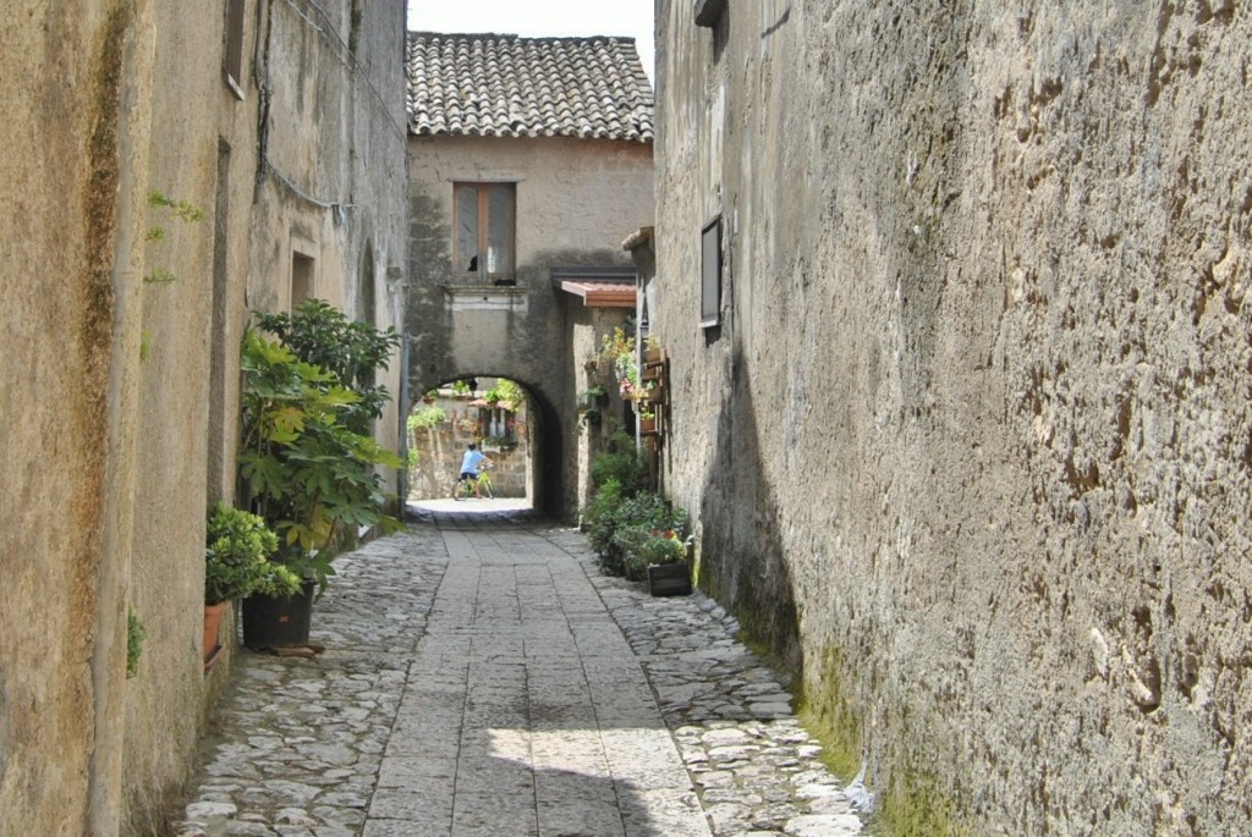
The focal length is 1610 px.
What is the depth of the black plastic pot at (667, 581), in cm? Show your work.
Opposite edges: (647, 579), (691, 579)
Actual size: about 29.6 cm
Size in pixels = 691 - 647 = 44 px
Distance from the camera = focal length * actual size / size in pixels = 1610 * 29.6 / 44 = 1083.1 cm
